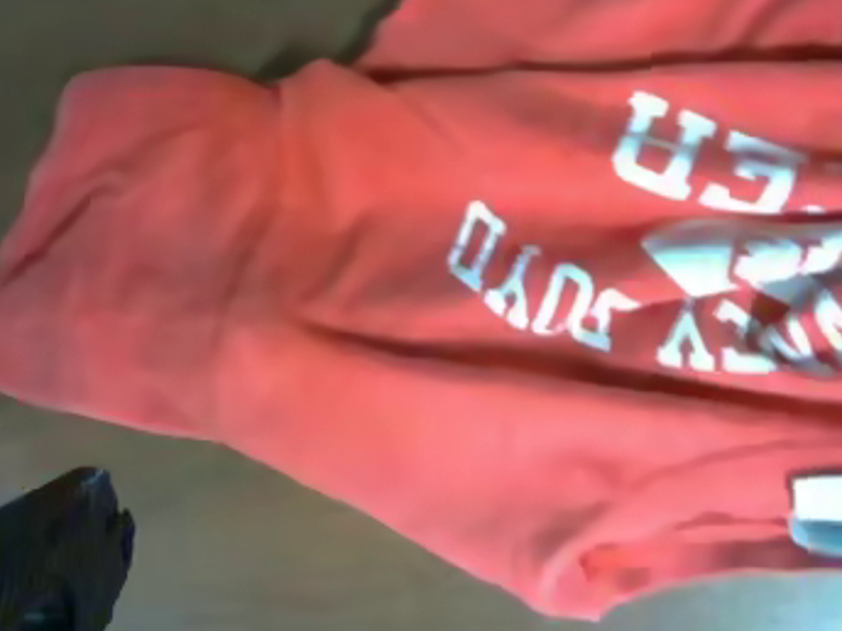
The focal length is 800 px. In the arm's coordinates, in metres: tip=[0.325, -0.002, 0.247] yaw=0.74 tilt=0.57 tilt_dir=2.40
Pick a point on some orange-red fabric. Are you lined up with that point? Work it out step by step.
Orange-red fabric: at (764, 196)
Where the gripper would land: (522, 384)
Offset right in the picture ≈ 0.100 m
Offset up in the picture ≈ 0.077 m
Picture right, in the arm's axes = (cos(yaw), sin(yaw)) = (cos(0.74), sin(0.74)) = (0.738, 0.674)
Picture up, in the arm's axes = (-sin(yaw), cos(yaw)) = (-0.674, 0.738)
Move = offset right * picture right + offset up * picture up = 0.100 * (0.738, 0.674) + 0.077 * (-0.674, 0.738) = (0.022, 0.124) m
New position = tip + move = (0.325, -0.002) + (0.022, 0.124) = (0.347, 0.122) m
Distance to move = sqrt(0.022^2 + 0.124^2) = 0.126 m
Lined up (within 0.02 m)? 0.126 >= 0.02, so no
